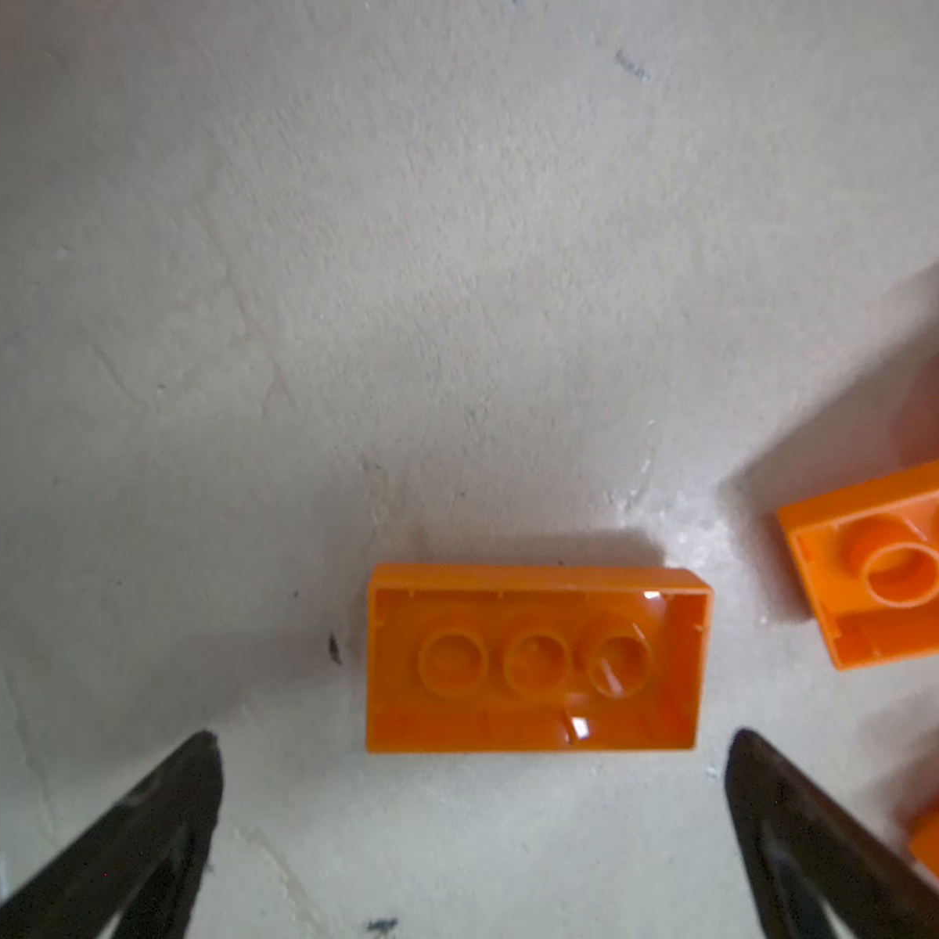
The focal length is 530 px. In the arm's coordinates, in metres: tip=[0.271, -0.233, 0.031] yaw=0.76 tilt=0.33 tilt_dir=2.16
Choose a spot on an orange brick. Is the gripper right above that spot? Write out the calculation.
Orange brick: pixel (509, 656)
Spot straight below the gripper: (466, 734)
Offset right in the picture ≈ 0.008 m
Offset up in the picture ≈ 0.014 m
Picture right, in the arm's axes = (cos(yaw), sin(yaw)) = (cos(0.76), sin(0.76)) = (0.725, 0.689)
Picture up, in the arm's axes = (-sin(yaw), cos(yaw)) = (-0.689, 0.725)
Move = offset right * picture right + offset up * picture up = 0.008 * (0.725, 0.689) + 0.014 * (-0.689, 0.725) = (-0.004, 0.016) m
New position = tip + move = (0.271, -0.233) + (-0.004, 0.016) = (0.267, -0.217) m
Length of the move = sqrt((-0.004)^2 + 0.016^2) = 0.016 m
Lined up (within 0.02 m)? 0.016 < 0.02, so yes
